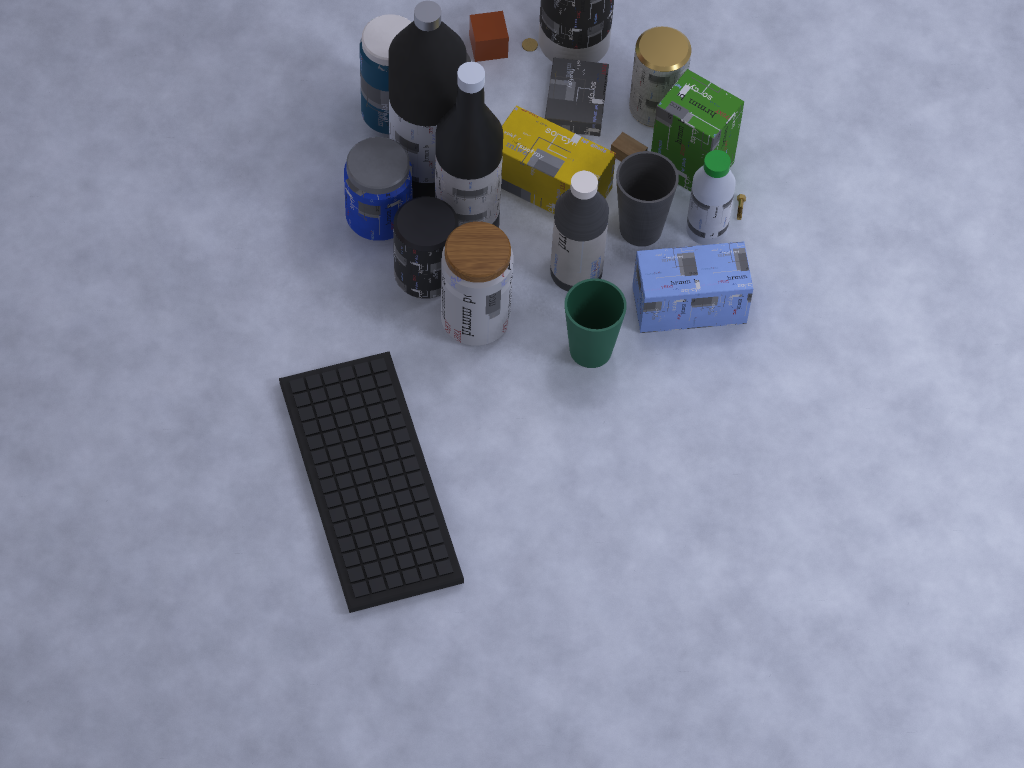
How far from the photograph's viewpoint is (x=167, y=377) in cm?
326.4

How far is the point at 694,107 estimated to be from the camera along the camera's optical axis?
3.317 m

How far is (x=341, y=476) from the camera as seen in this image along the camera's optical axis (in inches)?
125.49

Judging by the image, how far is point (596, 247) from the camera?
3.262 m

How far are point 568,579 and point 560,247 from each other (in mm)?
389

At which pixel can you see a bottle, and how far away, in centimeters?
[422,89], 319.7 centimeters

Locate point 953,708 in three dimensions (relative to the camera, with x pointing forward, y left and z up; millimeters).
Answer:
(3087, -475, -349)

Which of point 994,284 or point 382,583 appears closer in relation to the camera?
point 382,583

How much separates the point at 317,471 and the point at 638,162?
522 millimetres

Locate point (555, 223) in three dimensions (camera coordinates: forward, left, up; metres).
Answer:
(3.248, -0.049, 0.182)

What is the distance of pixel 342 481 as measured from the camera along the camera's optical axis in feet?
10.447

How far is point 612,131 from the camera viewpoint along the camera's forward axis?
135.89 inches

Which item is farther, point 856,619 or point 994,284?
point 994,284

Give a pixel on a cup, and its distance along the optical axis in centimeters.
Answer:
(593,320), 328.8 centimeters

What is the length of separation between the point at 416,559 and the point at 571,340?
0.316 m

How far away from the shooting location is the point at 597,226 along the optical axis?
322.6 centimetres

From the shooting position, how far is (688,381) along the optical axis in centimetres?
328.1

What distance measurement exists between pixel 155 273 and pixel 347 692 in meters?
0.577

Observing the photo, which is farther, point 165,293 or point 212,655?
point 165,293
